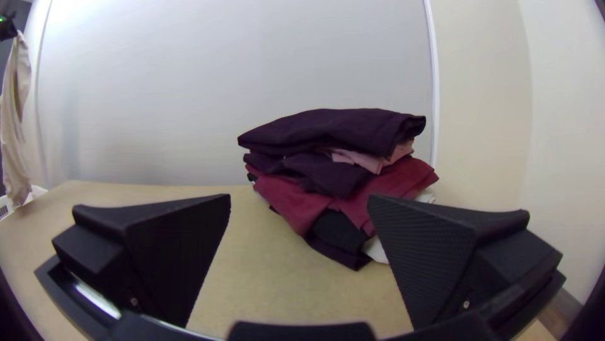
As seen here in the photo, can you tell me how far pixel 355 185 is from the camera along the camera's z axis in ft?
0.851

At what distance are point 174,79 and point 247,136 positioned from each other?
13.78 inches

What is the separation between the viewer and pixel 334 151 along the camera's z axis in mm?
306

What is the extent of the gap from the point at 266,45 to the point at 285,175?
396mm

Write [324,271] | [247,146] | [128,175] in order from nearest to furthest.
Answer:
[324,271] → [247,146] → [128,175]

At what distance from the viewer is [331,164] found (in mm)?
292

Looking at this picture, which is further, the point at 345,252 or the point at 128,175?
the point at 128,175

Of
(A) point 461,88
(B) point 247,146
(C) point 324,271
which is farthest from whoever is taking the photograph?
(A) point 461,88

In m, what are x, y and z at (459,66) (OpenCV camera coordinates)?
(0.486, -0.242, 0.509)

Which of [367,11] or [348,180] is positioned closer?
[348,180]

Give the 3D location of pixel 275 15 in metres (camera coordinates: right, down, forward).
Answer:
(-0.079, -0.374, 0.545)

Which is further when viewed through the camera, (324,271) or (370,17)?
(370,17)

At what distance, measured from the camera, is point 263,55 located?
1.859 ft

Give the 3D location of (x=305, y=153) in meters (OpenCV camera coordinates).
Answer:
(0.003, 0.013, 0.326)

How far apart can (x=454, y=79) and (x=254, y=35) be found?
0.630m

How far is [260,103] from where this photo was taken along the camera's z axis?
59.3 cm

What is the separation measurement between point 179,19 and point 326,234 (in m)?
0.692

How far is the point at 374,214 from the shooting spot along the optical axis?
0.097m

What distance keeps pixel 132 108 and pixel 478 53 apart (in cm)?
106.7

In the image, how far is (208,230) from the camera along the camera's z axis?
0.076 meters

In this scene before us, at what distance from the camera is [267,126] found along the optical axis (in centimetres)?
41.0

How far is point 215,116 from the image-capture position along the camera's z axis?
58.4 cm

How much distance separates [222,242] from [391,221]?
307mm
